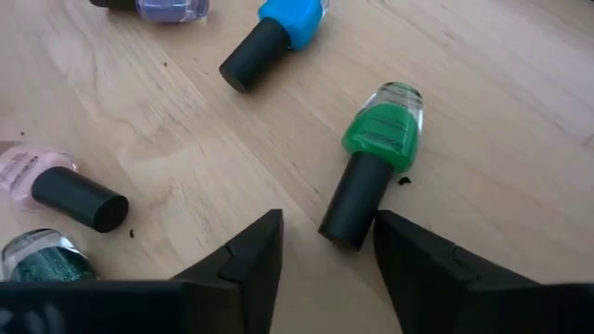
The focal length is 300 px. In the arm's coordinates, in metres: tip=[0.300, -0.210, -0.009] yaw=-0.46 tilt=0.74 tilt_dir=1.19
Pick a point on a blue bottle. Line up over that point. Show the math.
Blue bottle: pixel (277, 27)
Where the gripper would land: (328, 219)
Gap right in the picture ≈ -0.018 m
Gap up in the picture ≈ 0.072 m
Picture right, in the arm's axes = (cos(yaw), sin(yaw)) = (cos(-0.46), sin(-0.46)) = (0.896, -0.444)
Picture up, in the arm's axes = (-sin(yaw), cos(yaw)) = (0.444, 0.896)
Move = gap right × picture right + gap up × picture up = -0.018 × (0.896, -0.444) + 0.072 × (0.444, 0.896) = (0.016, 0.073) m
Goal = tip + move = (0.300, -0.210) + (0.016, 0.073) = (0.316, -0.137) m
Length of the move = √(0.016² + 0.073²) = 0.075 m
Lined up before the move (within 0.02 m)? 0.075 ≥ 0.02, so no
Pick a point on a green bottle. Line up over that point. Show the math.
Green bottle: pixel (380, 130)
Where the gripper would land: (328, 219)
Gap right in the picture ≈ 0.017 m
Gap up in the picture ≈ 0.023 m
Picture right, in the arm's axes = (cos(yaw), sin(yaw)) = (cos(-0.46), sin(-0.46)) = (0.896, -0.444)
Picture up, in the arm's axes = (-sin(yaw), cos(yaw)) = (0.444, 0.896)
Move = gap right × picture right + gap up × picture up = 0.017 × (0.896, -0.444) + 0.023 × (0.444, 0.896) = (0.025, 0.013) m
Goal = tip + move = (0.300, -0.210) + (0.025, 0.013) = (0.325, -0.197) m
Length of the move = √(0.025² + 0.013²) = 0.028 m
Lined up before the move (within 0.02 m)? 0.028 ≥ 0.02, so no
